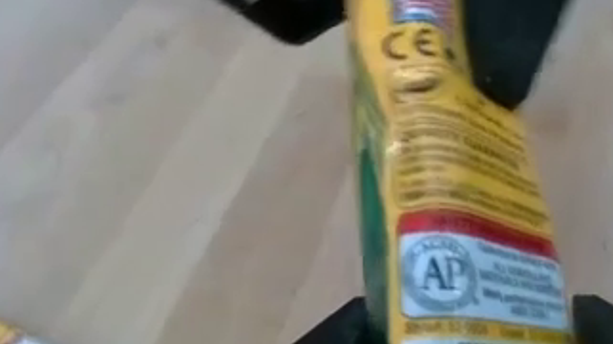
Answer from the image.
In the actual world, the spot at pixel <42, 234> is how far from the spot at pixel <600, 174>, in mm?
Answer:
246 millimetres
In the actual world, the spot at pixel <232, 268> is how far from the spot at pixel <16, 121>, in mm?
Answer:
172 millimetres
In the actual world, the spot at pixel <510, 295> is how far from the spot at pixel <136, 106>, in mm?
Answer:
296 millimetres
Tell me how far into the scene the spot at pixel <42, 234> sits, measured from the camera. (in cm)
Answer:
29.8 centimetres
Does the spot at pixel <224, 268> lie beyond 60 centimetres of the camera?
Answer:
Nope
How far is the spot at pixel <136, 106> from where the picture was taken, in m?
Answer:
0.346 metres
